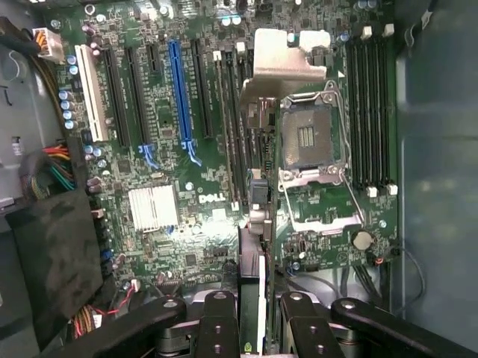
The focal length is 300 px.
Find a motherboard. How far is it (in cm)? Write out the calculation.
Pixel: (153, 74)
Endpoints: (83, 145), (395, 135)
Size in pixels = √((395 - 83)² + (145 - 135)²) = 312 px
Physical size ≈ 30.6 cm
Depth = focal length × physical size / size in pixels = 300 × 30.6 / 312 = 29.4 cm
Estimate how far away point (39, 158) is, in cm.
23.2
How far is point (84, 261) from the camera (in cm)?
25.4
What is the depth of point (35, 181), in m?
0.223
